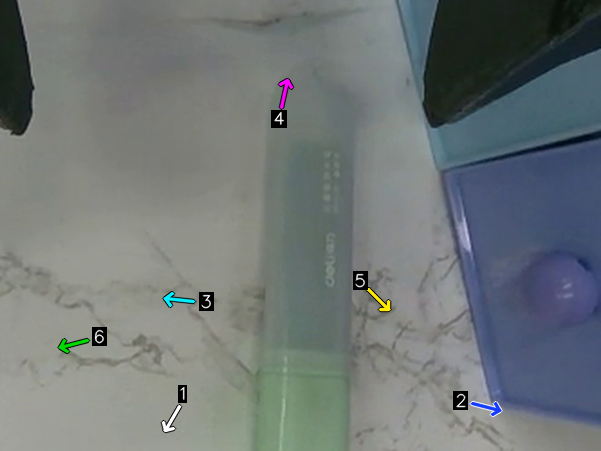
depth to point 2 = 22.8 centimetres
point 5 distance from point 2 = 5.1 centimetres
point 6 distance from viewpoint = 16.2 centimetres
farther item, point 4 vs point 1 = Point 4
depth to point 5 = 21.1 centimetres
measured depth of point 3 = 17.6 centimetres
